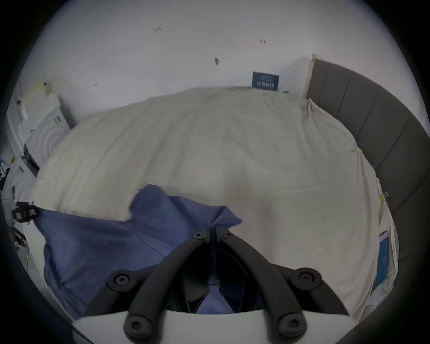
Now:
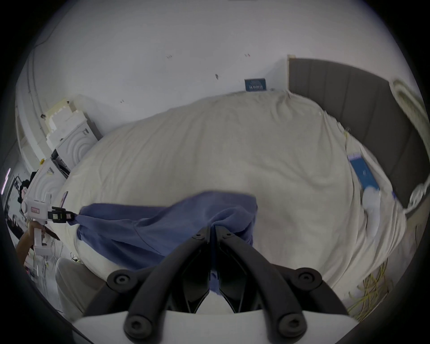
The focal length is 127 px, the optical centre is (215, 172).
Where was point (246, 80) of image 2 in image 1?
[254, 74]
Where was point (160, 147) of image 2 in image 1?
[111, 180]
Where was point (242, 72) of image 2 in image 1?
[251, 64]
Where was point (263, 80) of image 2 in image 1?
[276, 77]
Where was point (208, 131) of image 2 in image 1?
[189, 162]
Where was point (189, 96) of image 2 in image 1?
[177, 83]
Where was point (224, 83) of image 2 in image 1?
[225, 72]
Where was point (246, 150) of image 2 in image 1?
[260, 235]
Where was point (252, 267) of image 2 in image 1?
on the gripper
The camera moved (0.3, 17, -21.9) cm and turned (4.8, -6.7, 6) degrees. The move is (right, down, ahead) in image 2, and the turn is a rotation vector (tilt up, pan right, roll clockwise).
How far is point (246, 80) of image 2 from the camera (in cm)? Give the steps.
In image 1: (254, 74)
Lens distortion: too large to triangulate
Depth ≈ 85.8 cm
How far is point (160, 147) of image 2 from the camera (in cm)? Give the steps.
In image 1: (111, 180)
Lens distortion: too large to triangulate
Depth ≈ 49.3 cm
